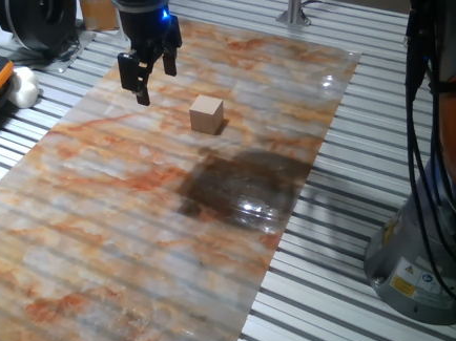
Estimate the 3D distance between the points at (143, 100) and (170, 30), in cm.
12.7
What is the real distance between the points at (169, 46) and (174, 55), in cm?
3.3
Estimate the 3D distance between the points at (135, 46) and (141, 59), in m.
0.026
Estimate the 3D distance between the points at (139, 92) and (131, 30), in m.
0.100
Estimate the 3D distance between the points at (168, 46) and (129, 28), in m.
0.088
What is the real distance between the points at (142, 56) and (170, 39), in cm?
11.2
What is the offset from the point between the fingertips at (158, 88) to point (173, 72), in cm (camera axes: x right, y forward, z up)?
2.5, 1.8, 3.1
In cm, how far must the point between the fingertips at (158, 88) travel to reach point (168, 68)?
4.5
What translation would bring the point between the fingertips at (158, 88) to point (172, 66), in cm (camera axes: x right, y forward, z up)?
2.5, 0.8, 4.0
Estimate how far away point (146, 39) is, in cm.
73.6
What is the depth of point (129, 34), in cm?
72.5
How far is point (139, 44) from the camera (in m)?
0.731
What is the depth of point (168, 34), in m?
0.817
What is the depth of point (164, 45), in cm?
77.4
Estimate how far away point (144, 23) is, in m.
0.704
